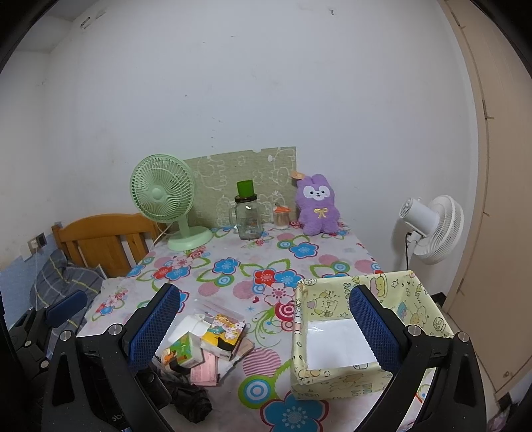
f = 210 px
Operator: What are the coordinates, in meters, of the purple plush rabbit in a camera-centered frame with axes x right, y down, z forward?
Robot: (0.165, -0.104, 0.648)
